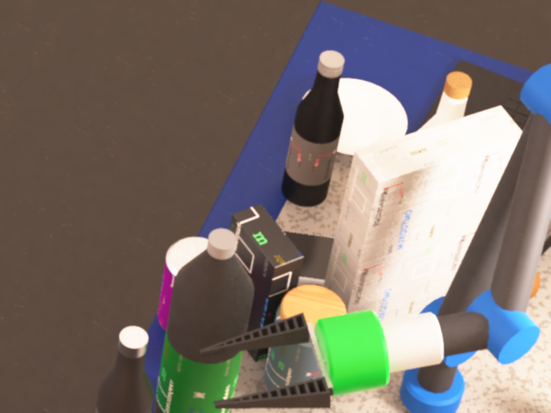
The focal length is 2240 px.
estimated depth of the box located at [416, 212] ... 2.6 meters.
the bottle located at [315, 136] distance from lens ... 2.8 meters.
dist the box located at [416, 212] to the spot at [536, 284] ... 0.3 meters.
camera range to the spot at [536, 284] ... 2.8 meters.
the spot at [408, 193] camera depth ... 2.5 meters.
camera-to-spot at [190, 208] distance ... 3.8 meters.
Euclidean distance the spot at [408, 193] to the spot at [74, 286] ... 1.2 meters.
